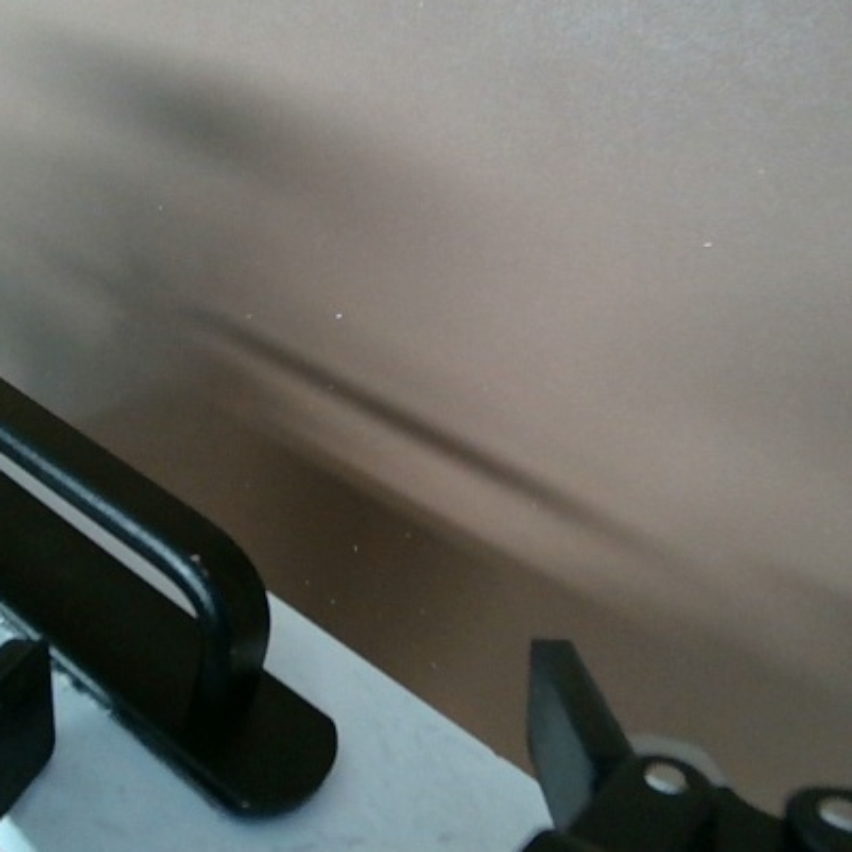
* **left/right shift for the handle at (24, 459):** left by 5.4 cm
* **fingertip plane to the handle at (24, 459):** 0.5 cm
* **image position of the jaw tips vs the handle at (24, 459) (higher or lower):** lower
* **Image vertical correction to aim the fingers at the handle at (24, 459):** up
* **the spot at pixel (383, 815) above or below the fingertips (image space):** below
